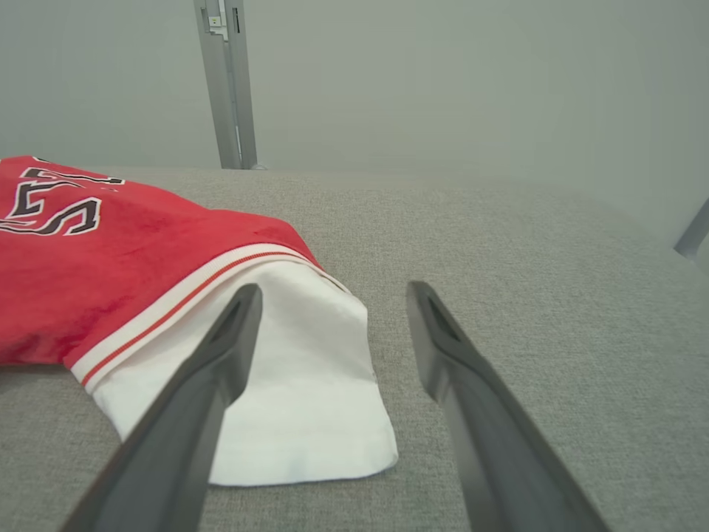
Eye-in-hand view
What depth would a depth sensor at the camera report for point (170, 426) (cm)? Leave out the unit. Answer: 6.0
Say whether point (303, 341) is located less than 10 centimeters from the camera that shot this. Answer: No
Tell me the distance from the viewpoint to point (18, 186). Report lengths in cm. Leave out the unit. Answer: 20.9
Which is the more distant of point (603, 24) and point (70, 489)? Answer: point (603, 24)
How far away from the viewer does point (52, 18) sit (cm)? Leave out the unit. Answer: 53.2
